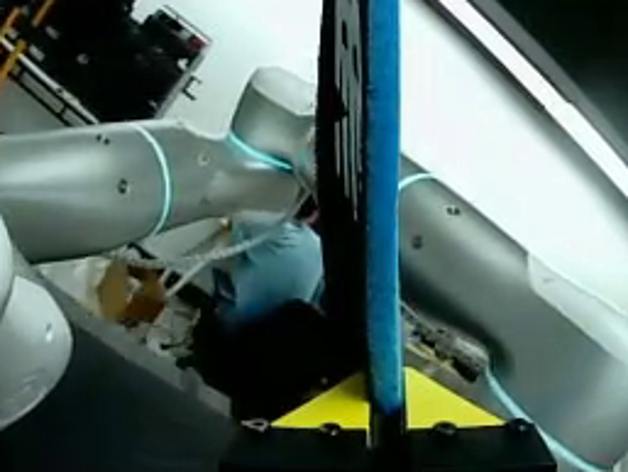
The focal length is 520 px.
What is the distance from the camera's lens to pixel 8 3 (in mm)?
2221

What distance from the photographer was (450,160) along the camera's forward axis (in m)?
3.254

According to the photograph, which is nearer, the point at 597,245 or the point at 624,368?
the point at 624,368

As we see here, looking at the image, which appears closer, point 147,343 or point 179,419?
point 179,419

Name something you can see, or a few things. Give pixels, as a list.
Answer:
- insole (362,116)

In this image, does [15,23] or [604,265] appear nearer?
[15,23]

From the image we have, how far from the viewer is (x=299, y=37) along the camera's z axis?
115.39 inches

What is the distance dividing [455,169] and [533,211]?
0.714 meters

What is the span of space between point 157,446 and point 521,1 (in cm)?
300.4

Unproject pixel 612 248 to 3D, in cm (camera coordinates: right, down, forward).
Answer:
(237.3, 15.1, 366.6)

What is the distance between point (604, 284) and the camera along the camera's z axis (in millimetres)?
3743

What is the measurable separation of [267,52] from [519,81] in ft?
5.619

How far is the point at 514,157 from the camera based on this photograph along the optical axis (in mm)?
3334

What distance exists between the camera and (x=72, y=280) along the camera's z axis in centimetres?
235.8

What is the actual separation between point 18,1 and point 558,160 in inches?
143.17

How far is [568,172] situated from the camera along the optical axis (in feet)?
11.268

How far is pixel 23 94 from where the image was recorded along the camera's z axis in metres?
2.778

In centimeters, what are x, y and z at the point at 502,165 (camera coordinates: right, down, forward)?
(127.5, -47.2, 332.9)
